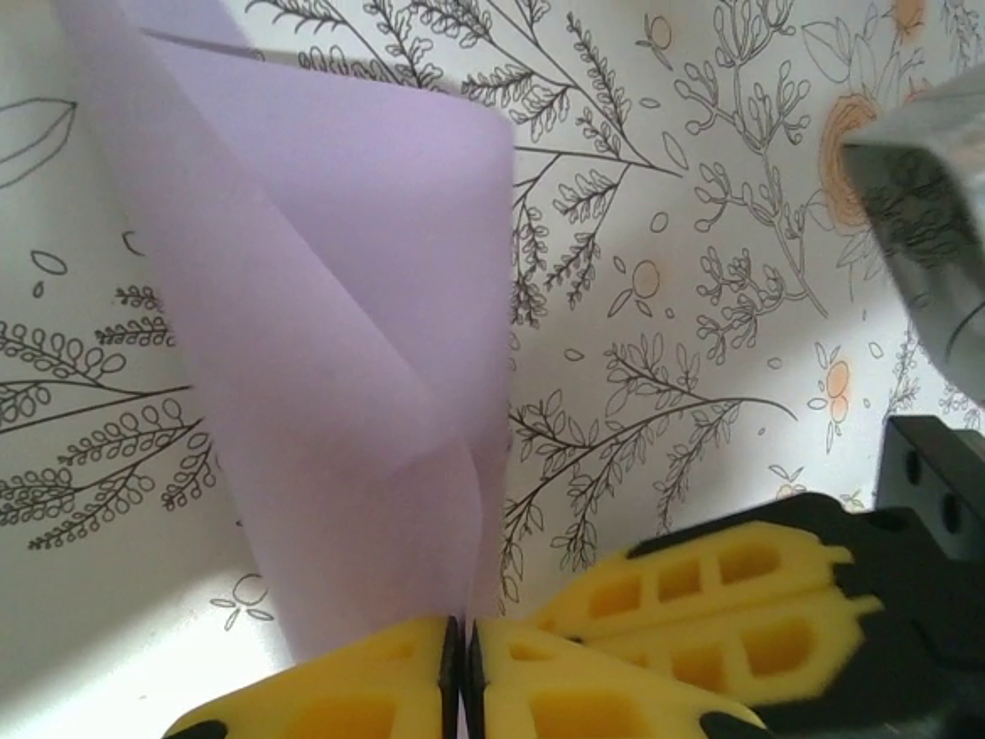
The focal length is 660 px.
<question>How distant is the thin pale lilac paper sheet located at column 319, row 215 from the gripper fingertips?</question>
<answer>around 7.2 cm</answer>
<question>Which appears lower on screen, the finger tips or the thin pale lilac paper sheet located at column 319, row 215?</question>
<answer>the finger tips</answer>
